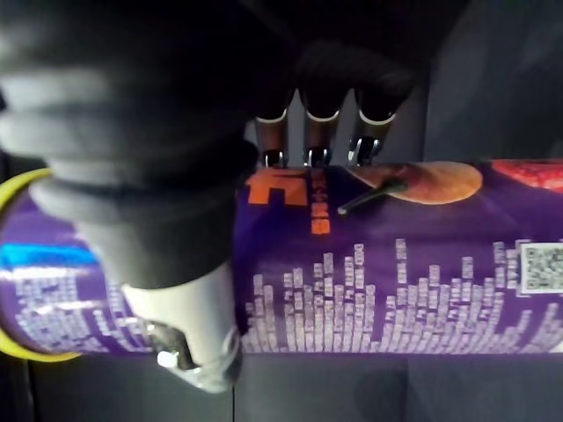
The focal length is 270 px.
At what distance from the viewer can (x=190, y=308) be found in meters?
0.066

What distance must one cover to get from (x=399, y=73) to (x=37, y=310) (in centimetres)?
14.1

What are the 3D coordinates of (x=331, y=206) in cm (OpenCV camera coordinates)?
(2.0, -0.5, 9.2)

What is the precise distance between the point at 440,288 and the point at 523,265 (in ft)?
0.086

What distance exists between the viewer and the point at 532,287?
0.267ft

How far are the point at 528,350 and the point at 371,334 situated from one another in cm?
5.6

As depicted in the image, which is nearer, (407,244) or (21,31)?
(21,31)

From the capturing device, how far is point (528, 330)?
0.086m

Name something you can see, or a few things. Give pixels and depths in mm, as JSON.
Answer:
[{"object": "chips can", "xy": [396, 282], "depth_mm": 84}]

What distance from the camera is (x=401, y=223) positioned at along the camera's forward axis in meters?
0.087

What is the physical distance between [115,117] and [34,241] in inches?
3.11

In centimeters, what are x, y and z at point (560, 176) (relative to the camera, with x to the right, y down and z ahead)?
(10.3, -1.6, 9.3)

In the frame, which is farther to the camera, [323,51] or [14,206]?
[14,206]

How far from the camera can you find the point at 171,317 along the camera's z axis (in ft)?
0.220

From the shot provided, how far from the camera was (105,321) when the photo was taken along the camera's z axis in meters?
0.092

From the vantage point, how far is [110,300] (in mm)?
90

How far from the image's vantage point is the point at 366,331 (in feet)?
0.294
